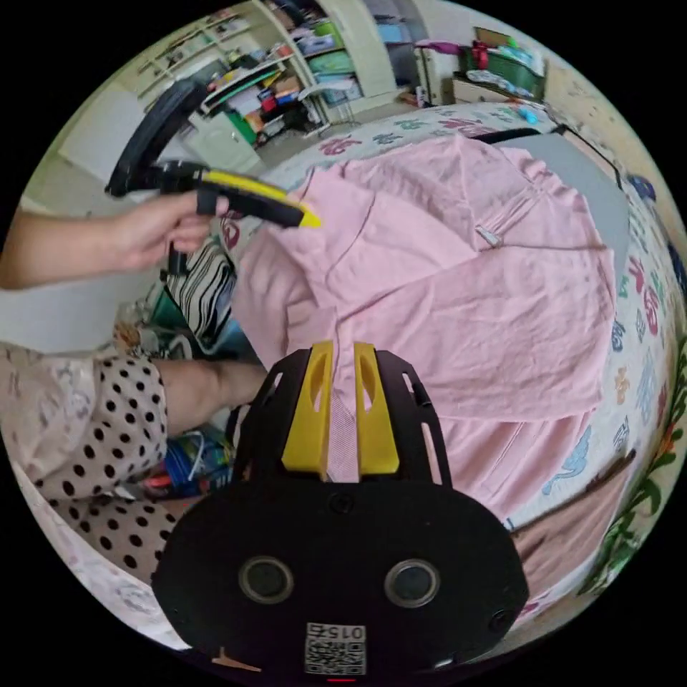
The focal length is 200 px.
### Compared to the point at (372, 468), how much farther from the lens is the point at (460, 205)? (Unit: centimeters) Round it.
17

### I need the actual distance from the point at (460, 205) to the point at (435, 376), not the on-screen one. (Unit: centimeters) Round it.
26

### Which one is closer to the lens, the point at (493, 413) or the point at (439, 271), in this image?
point at (493, 413)

